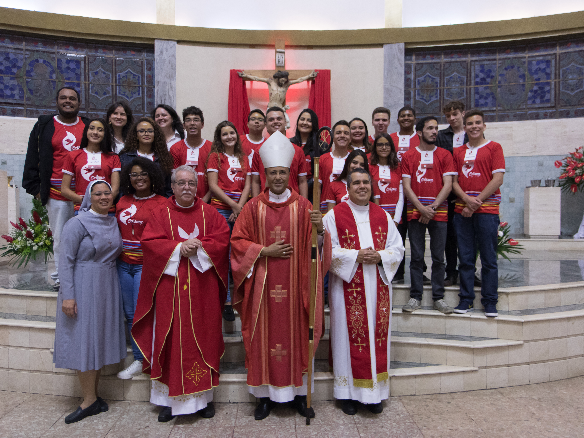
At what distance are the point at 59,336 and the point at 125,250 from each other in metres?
0.71

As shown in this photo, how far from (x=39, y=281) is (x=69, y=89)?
2.10m

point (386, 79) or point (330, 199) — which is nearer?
point (330, 199)

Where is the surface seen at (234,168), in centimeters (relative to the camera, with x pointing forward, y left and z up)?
(359, 51, 45)

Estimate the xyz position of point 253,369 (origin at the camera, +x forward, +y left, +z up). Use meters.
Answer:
(2.76, 0.26, -1.03)

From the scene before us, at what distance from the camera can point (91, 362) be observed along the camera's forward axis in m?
2.75

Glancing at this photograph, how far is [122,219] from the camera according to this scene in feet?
9.88

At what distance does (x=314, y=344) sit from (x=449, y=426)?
3.40 ft

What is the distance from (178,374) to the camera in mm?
2696

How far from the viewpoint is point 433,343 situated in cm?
331

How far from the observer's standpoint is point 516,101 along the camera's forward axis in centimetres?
904

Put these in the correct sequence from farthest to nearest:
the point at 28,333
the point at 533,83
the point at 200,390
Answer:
the point at 533,83 > the point at 28,333 > the point at 200,390

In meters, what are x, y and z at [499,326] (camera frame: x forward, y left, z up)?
(3.45, -1.78, -0.92)

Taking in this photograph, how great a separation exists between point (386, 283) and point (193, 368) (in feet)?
4.82

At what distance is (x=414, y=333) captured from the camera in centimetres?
360

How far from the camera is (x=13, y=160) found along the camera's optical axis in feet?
27.8

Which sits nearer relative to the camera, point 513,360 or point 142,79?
point 513,360

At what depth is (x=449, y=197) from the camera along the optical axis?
389cm

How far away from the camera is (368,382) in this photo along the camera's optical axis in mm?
2796

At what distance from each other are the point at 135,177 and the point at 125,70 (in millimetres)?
7480

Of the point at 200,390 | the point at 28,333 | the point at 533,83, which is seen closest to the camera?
the point at 200,390

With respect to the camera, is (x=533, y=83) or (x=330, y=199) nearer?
(x=330, y=199)

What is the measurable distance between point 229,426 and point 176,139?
2.75 meters
